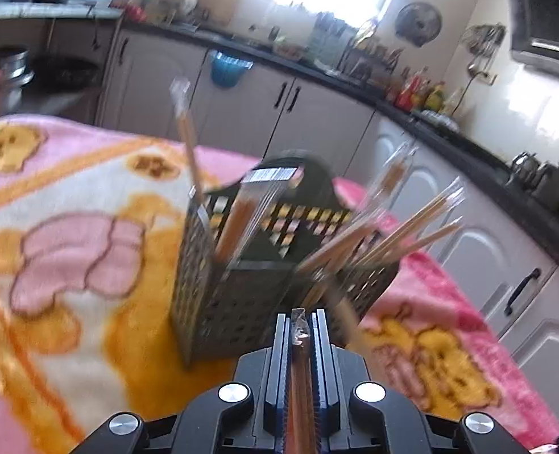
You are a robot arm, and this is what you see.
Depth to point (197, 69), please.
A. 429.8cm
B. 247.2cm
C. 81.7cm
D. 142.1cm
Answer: D
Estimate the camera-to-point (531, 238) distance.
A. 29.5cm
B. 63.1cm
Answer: B
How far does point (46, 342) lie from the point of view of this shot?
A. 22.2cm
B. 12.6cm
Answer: A
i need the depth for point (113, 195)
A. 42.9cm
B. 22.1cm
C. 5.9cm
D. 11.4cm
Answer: A
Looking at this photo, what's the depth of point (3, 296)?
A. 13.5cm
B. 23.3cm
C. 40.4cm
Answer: B
